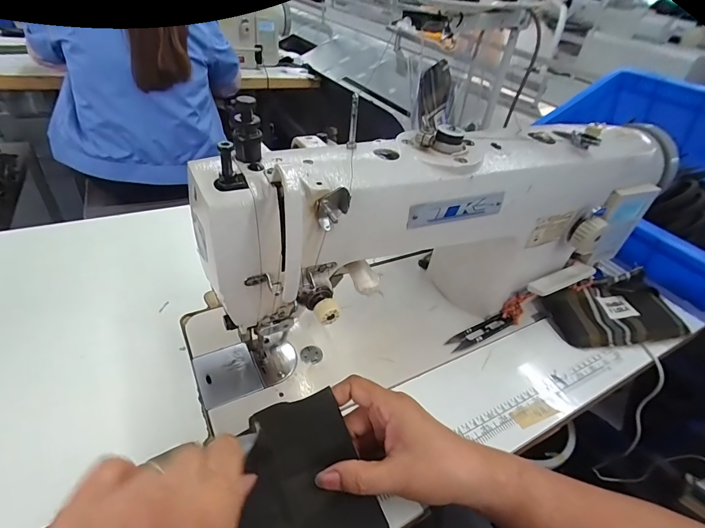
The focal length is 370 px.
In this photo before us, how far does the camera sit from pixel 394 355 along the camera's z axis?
419 millimetres

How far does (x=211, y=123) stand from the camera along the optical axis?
1.108 metres

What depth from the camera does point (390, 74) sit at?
4.958ft

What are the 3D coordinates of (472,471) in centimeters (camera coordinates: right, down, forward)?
(8.6, 14.9, 26.8)

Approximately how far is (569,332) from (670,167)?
0.246m

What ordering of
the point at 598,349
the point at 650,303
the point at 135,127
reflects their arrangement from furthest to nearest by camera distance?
the point at 135,127 → the point at 650,303 → the point at 598,349

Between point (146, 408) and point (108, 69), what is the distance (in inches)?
34.81

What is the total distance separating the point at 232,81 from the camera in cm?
113.8

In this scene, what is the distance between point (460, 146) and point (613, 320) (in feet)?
1.133

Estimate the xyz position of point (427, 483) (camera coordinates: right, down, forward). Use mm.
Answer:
(54, 157, 266)

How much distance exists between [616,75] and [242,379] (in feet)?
3.230

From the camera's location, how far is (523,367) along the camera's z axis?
0.428 m

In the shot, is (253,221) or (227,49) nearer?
(253,221)

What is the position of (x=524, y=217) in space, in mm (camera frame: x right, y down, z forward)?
(187, -51, 405)

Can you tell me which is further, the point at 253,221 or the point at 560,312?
the point at 560,312

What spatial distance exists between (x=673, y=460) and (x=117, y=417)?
3.582ft

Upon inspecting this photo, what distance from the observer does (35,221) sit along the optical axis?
140.0 centimetres

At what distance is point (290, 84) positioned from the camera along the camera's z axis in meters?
1.451

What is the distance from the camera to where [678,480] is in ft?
2.741

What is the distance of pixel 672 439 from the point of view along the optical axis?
2.678ft

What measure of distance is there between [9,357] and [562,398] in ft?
1.858

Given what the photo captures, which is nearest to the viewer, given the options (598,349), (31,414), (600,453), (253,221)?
(253,221)

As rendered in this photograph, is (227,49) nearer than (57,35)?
No
